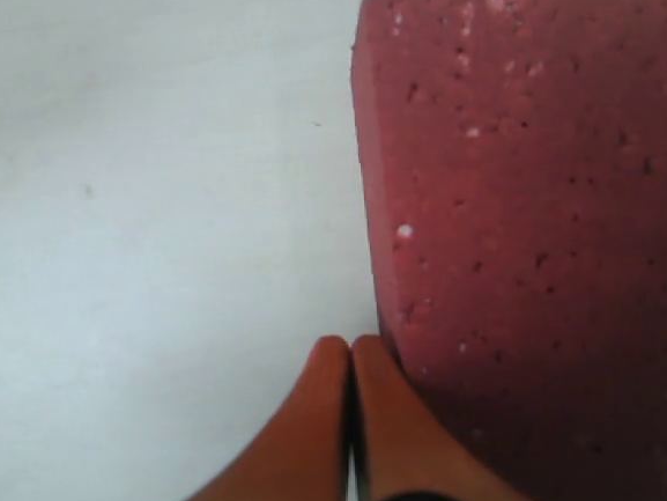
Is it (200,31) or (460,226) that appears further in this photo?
(200,31)

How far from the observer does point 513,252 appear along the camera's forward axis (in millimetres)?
105

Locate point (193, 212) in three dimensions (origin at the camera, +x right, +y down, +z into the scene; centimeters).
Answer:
(-3.6, -1.0, 14.7)

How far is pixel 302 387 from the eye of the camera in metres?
0.10

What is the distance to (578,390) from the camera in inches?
4.11

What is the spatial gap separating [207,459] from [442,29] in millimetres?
115

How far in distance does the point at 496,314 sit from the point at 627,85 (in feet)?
0.16

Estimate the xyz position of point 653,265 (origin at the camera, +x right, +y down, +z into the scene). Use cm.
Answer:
(5.8, 0.3, 10.4)

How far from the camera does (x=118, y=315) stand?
14.7 cm

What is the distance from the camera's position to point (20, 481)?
146 mm

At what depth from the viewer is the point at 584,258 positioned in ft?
0.34

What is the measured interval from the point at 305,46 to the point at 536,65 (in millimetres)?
66

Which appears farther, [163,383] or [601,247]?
[163,383]

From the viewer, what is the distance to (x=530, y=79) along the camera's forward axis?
10.4 centimetres

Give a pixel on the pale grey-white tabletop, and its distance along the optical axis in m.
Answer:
[150,210], 0.147 m

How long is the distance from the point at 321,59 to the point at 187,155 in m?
0.04

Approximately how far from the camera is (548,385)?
10.5 centimetres
